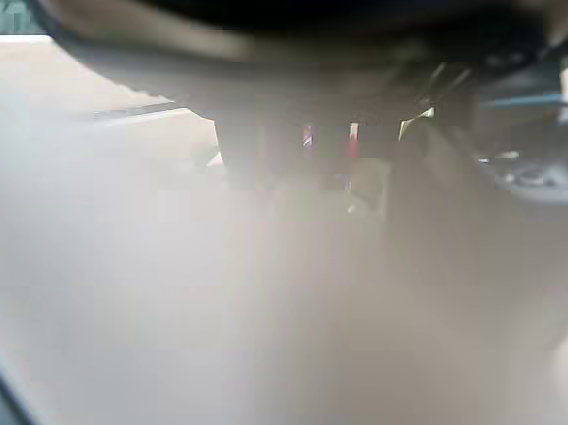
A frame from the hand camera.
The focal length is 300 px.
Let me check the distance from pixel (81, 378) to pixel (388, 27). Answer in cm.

About 9.1 centimetres apart.

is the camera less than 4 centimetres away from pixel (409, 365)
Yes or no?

no

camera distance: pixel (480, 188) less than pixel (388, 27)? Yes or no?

no

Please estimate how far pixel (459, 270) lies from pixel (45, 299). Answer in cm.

That's roughly 11.7 centimetres.

